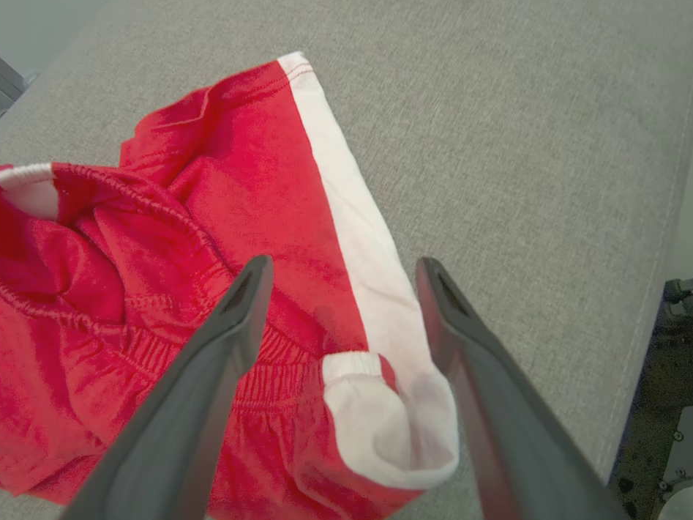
Depth of the point at (182, 393) from the viewer (mm)?
64 mm.
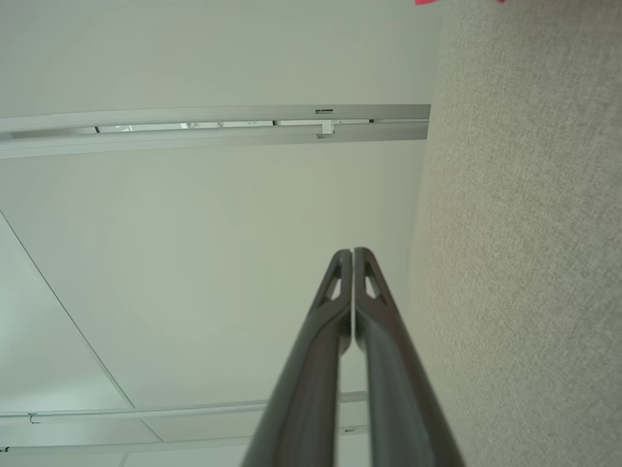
Depth of the point at (250, 268) from the viewer (mm)?
879 mm.
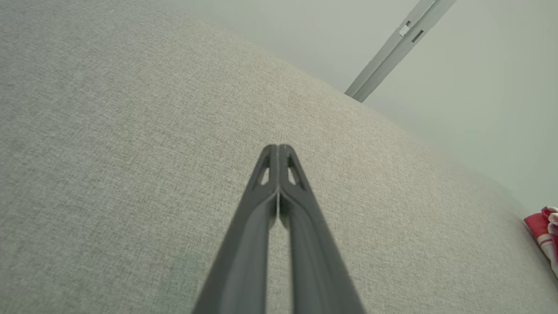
Depth of the point at (383, 271) from the viewer (mm)?
220 mm.
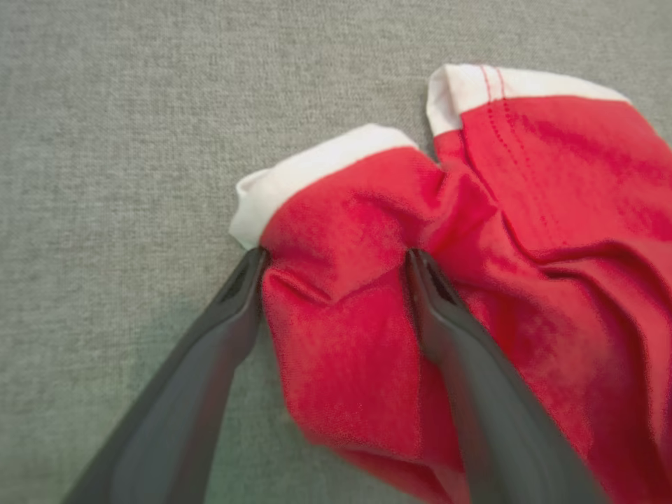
Depth of the point at (158, 194) from the viewer (mm)?
94 mm.
